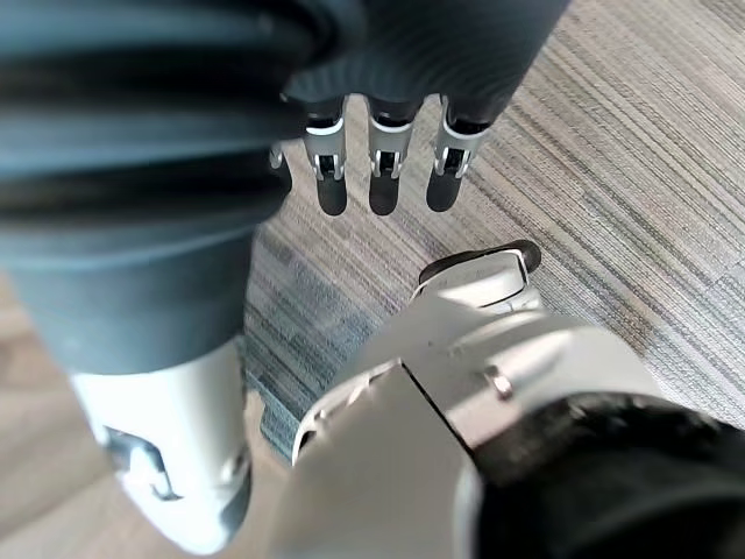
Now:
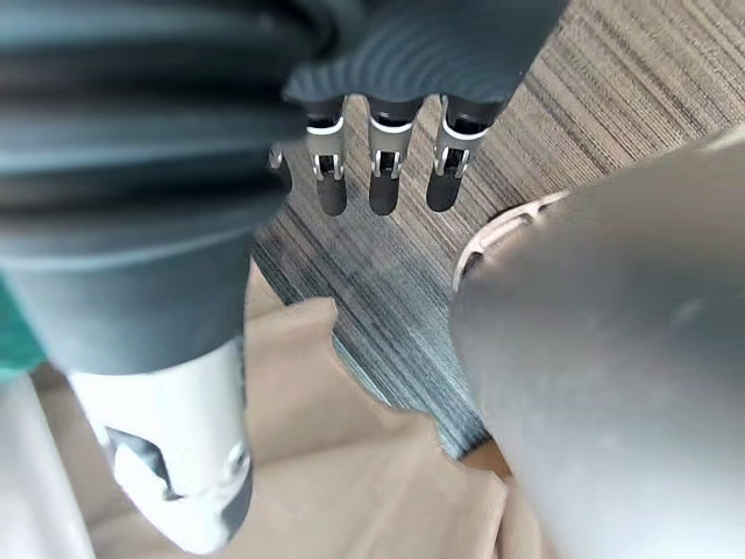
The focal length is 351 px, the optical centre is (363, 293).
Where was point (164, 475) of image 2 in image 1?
on the gripper
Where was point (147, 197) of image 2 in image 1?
on the gripper
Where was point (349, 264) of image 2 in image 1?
[292, 326]
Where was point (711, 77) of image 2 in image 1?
[596, 132]
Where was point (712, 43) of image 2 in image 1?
[594, 103]
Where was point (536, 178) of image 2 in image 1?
[458, 231]
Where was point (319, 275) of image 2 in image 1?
[262, 339]
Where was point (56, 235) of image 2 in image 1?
on the gripper
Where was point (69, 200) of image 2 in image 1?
on the gripper
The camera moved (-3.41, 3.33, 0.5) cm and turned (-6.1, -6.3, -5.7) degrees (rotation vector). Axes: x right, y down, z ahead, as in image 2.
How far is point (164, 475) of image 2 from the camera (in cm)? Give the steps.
Match in image 1: it moves with the camera, so can't triangulate
Depth by eye ≈ 7.0 cm
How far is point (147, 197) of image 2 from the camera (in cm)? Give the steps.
Match in image 1: it moves with the camera, so can't triangulate
Depth by eye ≈ 4.9 cm
